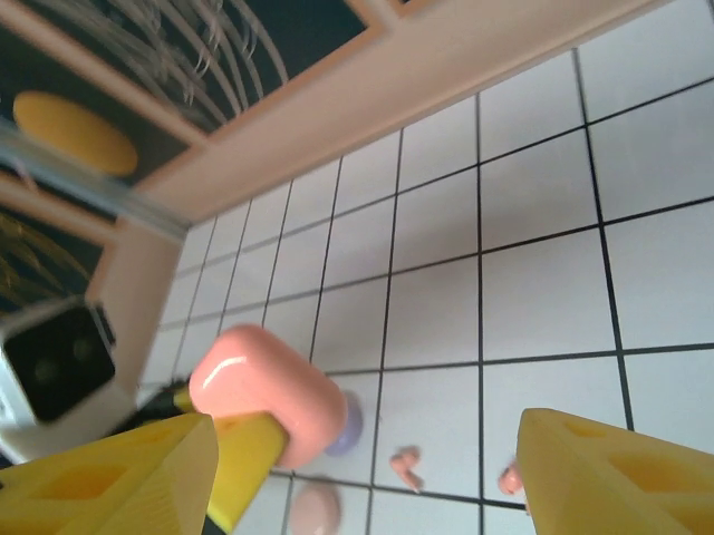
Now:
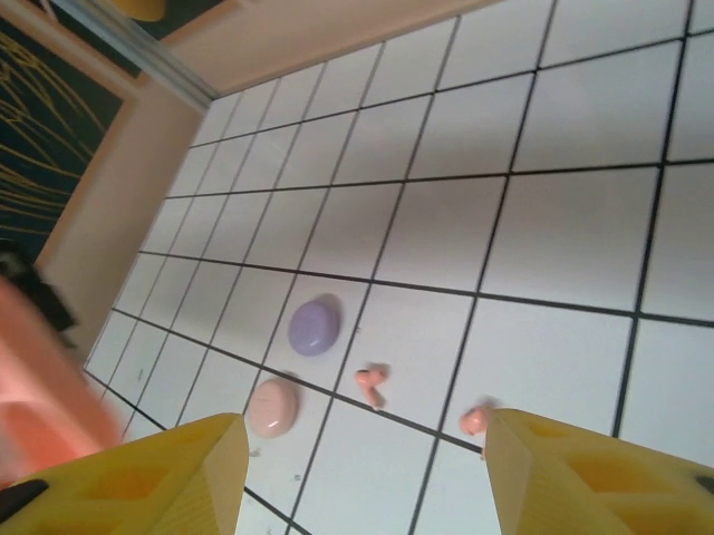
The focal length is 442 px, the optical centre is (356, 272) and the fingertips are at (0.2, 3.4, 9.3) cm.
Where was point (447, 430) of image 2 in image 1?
[489, 495]
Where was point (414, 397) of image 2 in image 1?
[450, 470]
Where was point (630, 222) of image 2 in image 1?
[591, 275]
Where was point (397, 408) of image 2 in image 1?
[437, 485]
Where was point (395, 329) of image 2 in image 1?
[415, 410]
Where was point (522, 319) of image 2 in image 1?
[526, 376]
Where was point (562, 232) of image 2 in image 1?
[538, 294]
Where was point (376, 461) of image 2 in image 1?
out of view
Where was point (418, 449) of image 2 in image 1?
[467, 521]
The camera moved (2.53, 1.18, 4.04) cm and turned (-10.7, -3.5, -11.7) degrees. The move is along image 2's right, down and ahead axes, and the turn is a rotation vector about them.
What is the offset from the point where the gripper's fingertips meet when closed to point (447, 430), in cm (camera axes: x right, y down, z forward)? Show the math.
Same point in image 1: (489, 495)
Lens distortion: small
Without the rotation = (489, 495) rotated by (10.7, 3.5, 11.7) degrees = (470, 425)
Parallax in x = 470 − 447 = 23 px
Pixels from centre = 470 − 356 = 114 px
Depth = (focal length × move right − pixels from centre × move ahead) / parallax = (442 × 2.53 − 114 × 4.04) / 23 = (1118.26 − 460.56) / 23 = 657.7 / 23 = 28.6 cm
Right of the camera ≈ 6.0 cm
Down from the camera ≈ 10.4 cm
From the fingertips = (right, down, depth) − fingertips = (6.0, 10.4, 28.6) − (0.2, 3.4, 9.3) = (5.8, 7.0, 19.3) cm
Between the fingers? no
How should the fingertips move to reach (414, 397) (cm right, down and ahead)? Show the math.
Same point in image 1: (450, 470)
Lens distortion: small
Without the rotation = (450, 470) rotated by (10.7, 3.5, 11.7) degrees = (439, 396)
Parallax in x = 439 − 414 = 25 px
Pixels from centre = 439 − 356 = 83 px
Depth = (focal length × move right − pixels from centre × move ahead) / parallax = (442 × 2.53 − 83 × 4.04) / 25 = (1118.26 − 335.32) / 25 = 782.94 / 25 = 31.3 cm
Right of the camera = (x − centre x) × depth / focal length = (414 − 356) × 31.3 / 442 = 4.1 cm
Down from the camera = (y − centre y) × depth / focal length = (397 − 272) × 31.3 / 442 = 8.9 cm
From the fingertips = (right, down, depth) − fingertips = (4.1, 8.9, 31.3) − (0.2, 3.4, 9.3) = (3.9, 5.5, 22.0) cm
Between the fingers? no
